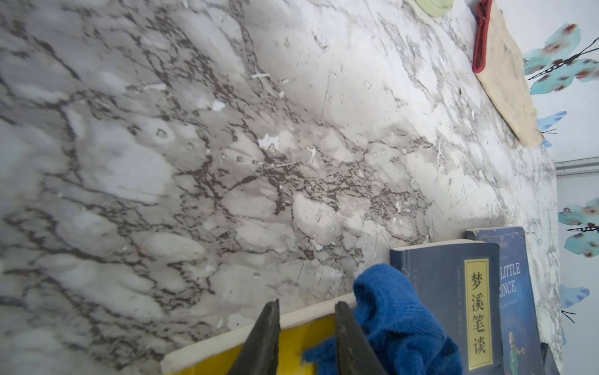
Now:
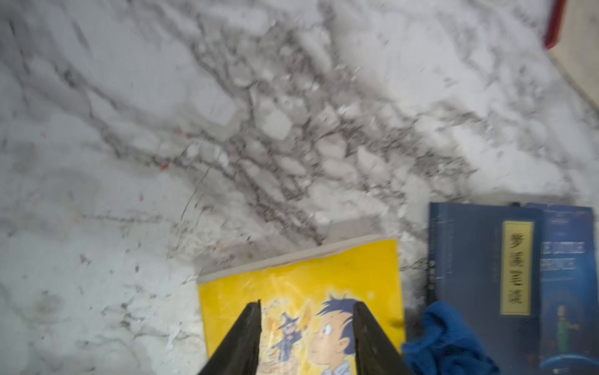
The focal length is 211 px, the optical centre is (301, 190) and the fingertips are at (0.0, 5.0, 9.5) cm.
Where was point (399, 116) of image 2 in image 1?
[347, 146]
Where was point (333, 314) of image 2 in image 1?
out of view
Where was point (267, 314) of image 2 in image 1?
out of view
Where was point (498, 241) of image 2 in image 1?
[461, 285]
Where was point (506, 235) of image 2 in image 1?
[467, 276]
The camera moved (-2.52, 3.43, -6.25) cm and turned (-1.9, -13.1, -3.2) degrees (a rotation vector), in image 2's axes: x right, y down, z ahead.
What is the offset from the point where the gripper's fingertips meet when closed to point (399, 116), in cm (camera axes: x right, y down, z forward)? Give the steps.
Same point in image 1: (347, 146)
Lens distortion: small, but non-square pixels can throw off triangulation
Depth by eye ~ 19.9 cm
Right of the camera ~ 9.2 cm
Down from the camera ~ -6.5 cm
From the fingertips = (right, down, depth) - fingertips = (9.2, -6.5, 19.9) - (0.0, 5.0, 9.5) = (9.2, -11.5, 10.4) cm
Between the fingers? no
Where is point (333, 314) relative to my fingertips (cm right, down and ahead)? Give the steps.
Same point in image 1: out of view, so can't triangulate
Depth by eye ~ 15.2 cm
Right of the camera ~ 2.3 cm
Down from the camera ~ 8.4 cm
From the fingertips = (right, down, depth) - fingertips = (2.3, 8.4, 15.2) - (0.0, 5.0, 9.5) = (2.3, 3.4, 5.7) cm
Between the fingers? no
